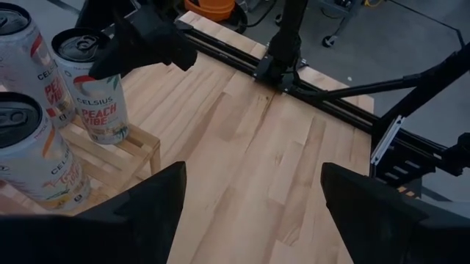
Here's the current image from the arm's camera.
After going 7 cm forward, am I still short of the silver can @ <78, 43>? (Y/N)
Answer:
Y
After going 10 cm forward, am I still short of the white canned beverage @ <40, 165>? (Y/N)
Answer:
N
Does the silver can @ <78, 43> appear on the left or right relative to the tool tip?
Answer:
left
Tell me whether the white canned beverage @ <40, 165> is left or right of the end effector.
Answer:
left
How much higher or lower than the tool line is the silver can @ <78, 43>, as seen by the wrist camera, in centimeters? Number only. Positive means up.
Answer:
+6.1
